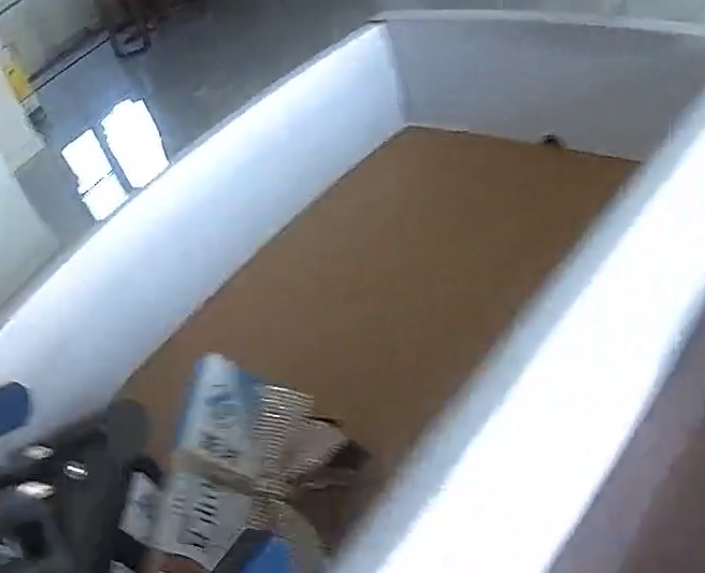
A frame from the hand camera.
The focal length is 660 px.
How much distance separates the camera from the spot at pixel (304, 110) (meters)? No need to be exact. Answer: approximately 0.47 m
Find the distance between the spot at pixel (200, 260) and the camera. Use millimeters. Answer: approximately 449 mm
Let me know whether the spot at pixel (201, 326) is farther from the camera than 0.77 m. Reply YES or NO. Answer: NO
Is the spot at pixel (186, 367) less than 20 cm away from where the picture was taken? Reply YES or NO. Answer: NO
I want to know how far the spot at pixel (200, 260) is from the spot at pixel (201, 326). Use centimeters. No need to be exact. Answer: approximately 5 cm
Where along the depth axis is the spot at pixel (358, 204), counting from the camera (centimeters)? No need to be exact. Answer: approximately 47 cm
